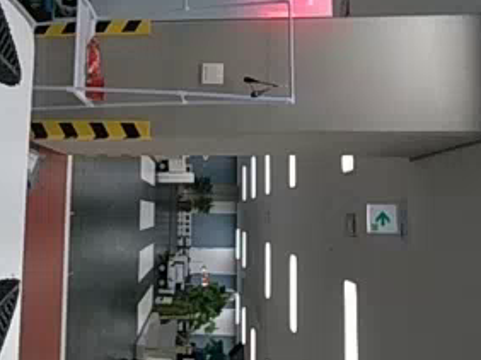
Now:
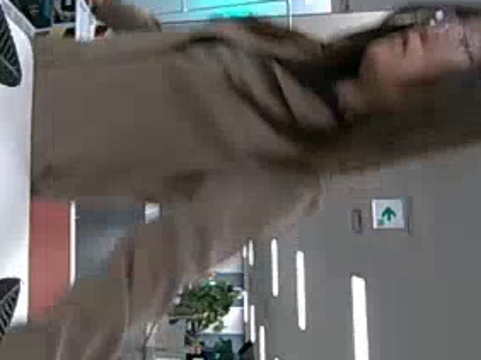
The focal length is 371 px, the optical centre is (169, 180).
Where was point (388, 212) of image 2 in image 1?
[381, 217]
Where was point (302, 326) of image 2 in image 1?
[293, 329]
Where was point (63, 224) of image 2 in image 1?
[58, 224]
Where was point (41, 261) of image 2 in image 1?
[35, 256]
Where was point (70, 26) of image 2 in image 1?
[71, 21]
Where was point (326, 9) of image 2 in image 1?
[327, 13]
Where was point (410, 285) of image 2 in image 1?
[401, 290]
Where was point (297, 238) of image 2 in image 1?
[289, 239]
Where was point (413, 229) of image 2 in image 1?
[407, 235]
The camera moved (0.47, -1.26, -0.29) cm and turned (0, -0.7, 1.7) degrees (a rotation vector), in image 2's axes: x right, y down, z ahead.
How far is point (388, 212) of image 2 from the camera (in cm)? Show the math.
Same point in image 1: (381, 217)
Lens distortion: small
Without the rotation = (381, 217) rotated by (0, 0.7, -1.7) degrees = (388, 211)
Disparity in y = 211 − 212 = -1 px, too small to triangulate
Depth by eye ≈ 285.9 cm
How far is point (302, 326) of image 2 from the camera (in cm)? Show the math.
Same point in image 1: (293, 329)
Lens distortion: small
Without the rotation = (293, 329) rotated by (0, 0.7, -1.7) degrees = (302, 326)
Disparity in x = 302 − 302 = 0 px, too small to triangulate
Depth by eye ≈ 613.2 cm
